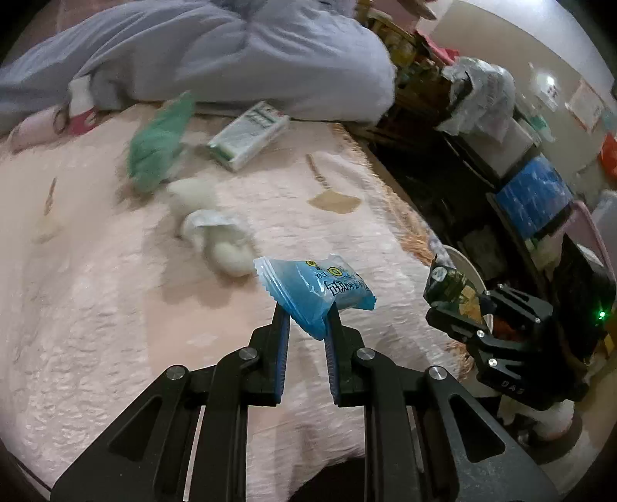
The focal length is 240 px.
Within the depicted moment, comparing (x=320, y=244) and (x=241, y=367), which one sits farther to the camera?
(x=320, y=244)

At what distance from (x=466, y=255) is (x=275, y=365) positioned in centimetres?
127.9

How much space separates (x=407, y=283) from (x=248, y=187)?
22.0cm

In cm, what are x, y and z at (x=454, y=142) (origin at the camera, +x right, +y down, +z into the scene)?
(77.0, -56.7, 95.9)

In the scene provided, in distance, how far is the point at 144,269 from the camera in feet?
0.606

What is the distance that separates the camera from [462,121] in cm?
78.8

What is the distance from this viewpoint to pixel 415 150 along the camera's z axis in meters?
1.185

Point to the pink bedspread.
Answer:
[96,309]

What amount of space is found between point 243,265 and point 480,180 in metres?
1.352

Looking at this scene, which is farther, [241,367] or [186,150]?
[186,150]

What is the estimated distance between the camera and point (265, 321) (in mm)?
191

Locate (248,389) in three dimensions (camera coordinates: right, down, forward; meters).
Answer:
(-0.018, 0.044, 0.066)

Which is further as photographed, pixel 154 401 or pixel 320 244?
pixel 320 244

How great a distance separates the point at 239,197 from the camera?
0.869ft

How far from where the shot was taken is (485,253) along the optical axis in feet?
3.092

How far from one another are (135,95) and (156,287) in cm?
32.3

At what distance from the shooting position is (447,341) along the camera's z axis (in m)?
0.231

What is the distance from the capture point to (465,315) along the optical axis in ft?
0.500

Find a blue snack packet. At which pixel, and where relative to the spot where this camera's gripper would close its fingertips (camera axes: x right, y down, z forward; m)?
(314, 292), offset (0.005, -0.014, -0.012)
